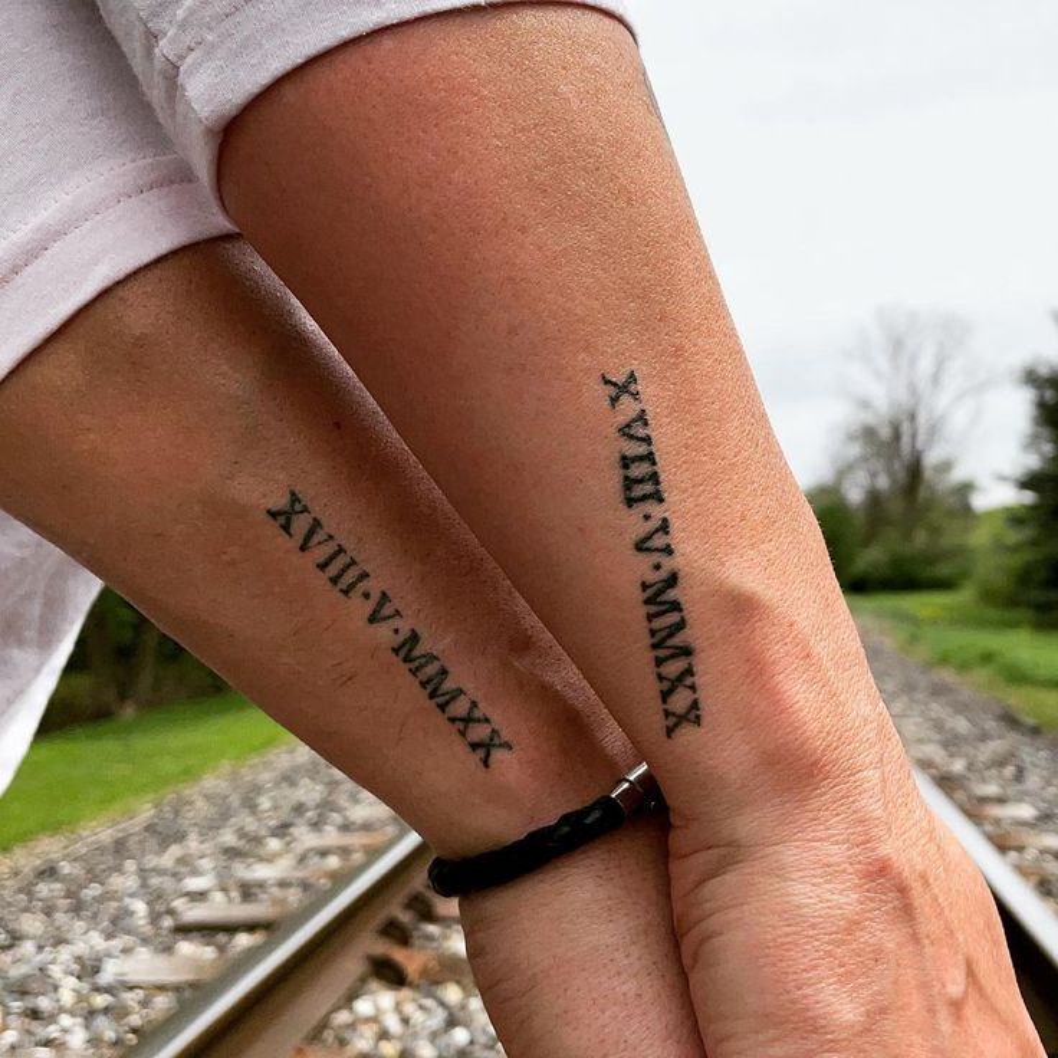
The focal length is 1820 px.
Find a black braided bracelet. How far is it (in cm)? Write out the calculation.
Location: (546, 840)
Opposite edges: (434, 891), (656, 788)
Apparent size = √((656 - 434)² + (891 - 788)²) = 245 px
Actual size ≈ 6.0 cm
Distance from the camera = focal length · actual size / apparent size = 1820 · 6.0 / 245 = 44.6 cm
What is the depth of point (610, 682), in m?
0.424
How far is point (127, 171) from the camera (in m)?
0.426
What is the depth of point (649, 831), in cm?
45.8
